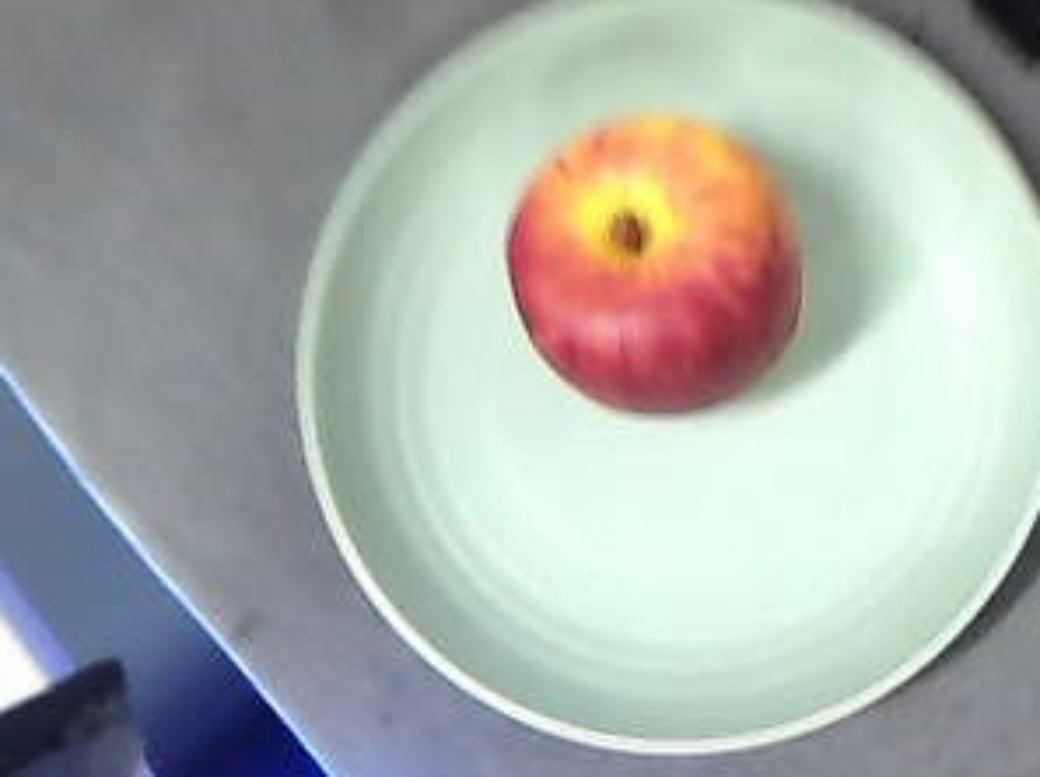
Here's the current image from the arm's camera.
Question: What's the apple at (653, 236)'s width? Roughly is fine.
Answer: Around 70 millimetres.

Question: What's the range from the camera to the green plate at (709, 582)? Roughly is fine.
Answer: Around 423 millimetres.

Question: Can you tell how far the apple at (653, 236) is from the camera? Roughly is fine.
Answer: Around 367 millimetres.

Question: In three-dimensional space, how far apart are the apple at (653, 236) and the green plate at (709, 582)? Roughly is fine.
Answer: Around 104 millimetres.

